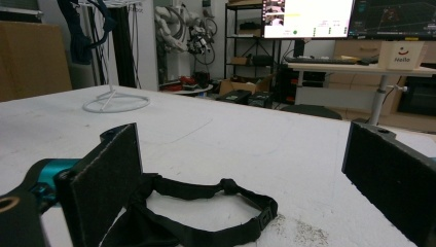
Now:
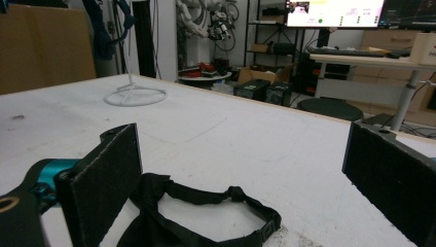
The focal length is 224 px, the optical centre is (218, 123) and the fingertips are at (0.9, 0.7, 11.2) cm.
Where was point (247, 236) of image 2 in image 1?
[244, 223]
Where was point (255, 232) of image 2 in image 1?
[252, 219]
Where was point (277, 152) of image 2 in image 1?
[265, 147]
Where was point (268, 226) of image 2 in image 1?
[265, 214]
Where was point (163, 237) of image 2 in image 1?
[153, 232]
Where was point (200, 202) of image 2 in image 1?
[191, 197]
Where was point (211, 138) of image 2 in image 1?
[198, 138]
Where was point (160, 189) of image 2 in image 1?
[149, 186]
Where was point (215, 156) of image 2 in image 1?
[204, 154]
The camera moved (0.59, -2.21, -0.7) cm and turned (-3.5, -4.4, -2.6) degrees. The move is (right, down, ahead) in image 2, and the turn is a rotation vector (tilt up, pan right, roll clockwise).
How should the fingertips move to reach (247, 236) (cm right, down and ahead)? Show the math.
Match in image 1: (244, 223)
Lens distortion: small
Corrected for the turn = (244, 223) rotated by (3.5, 4.4, 2.6) degrees = (257, 209)
Parallax in y = 209 − 236 = -27 px
Pixels from centre = 209 − 123 = 86 px
Depth = (focal length × move down − pixels from centre × move ahead) ÷ parallax = (224 × (-2.21) − 86 × (-0.7)) ÷ (-27) = (-495.04 − (-60.2)) ÷ (-27) = -434.84 ÷ (-27) = 16.1 cm
Right of the camera = (x − centre x) × depth ÷ focal length = (247 − 218) × 16.1 ÷ 224 = 2.1 cm
Down from the camera = (y − centre y) × depth ÷ focal length = (236 − 123) × 16.1 ÷ 224 = 8.1 cm
Offset = (right, down, depth) − fingertips = (2.1, 8.1, 16.1) − (0.9, 0.7, 11.2) = (1.2, 7.4, 4.9) cm
Is that point where the fingertips would close? no
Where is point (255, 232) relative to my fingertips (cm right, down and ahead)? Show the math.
Match in image 1: (252, 219)
Lens distortion: small
Corrected for the turn = (252, 219) rotated by (3.5, 4.4, 2.6) degrees = (265, 206)
Parallax in y = 206 − 232 = -26 px
Pixels from centre = 206 − 123 = 83 px
Depth = (focal length × move down − pixels from centre × move ahead) ÷ parallax = (224 × (-2.21) − 83 × (-0.7)) ÷ (-26) = (-495.04 − (-58.1)) ÷ (-26) = -436.94 ÷ (-26) = 16.8 cm
Right of the camera = (x − centre x) × depth ÷ focal length = (255 − 218) × 16.8 ÷ 224 = 2.8 cm
Down from the camera = (y − centre y) × depth ÷ focal length = (232 − 123) × 16.8 ÷ 224 = 8.2 cm
Offset = (right, down, depth) − fingertips = (2.8, 8.2, 16.8) − (0.9, 0.7, 11.2) = (1.9, 7.5, 5.6) cm
Is that point where the fingertips would close? no
